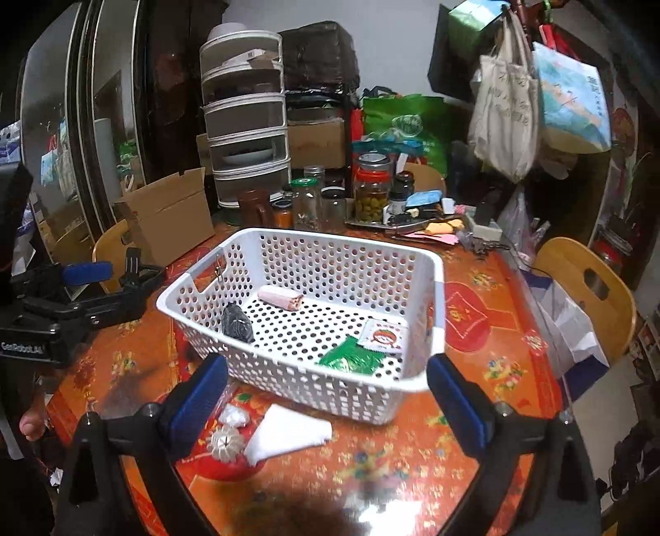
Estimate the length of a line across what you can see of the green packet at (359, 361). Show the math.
Actual span ≈ 6.2 cm
Opposite edges: (332, 348), (375, 370)
Span in the image = sqrt((375 - 332)^2 + (370 - 348)^2) = 48 px
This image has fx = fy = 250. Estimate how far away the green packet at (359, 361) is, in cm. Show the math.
Distance = focal length * actual span / span in the image = 250 * 6.2 / 48 = 32.3 cm
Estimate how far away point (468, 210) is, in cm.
65.7
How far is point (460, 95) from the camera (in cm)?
64.3
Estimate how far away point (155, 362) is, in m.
0.323
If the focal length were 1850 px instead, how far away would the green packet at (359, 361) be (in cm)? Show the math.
Distance = focal length * actual span / span in the image = 1850 * 6.2 / 48 = 239.0 cm
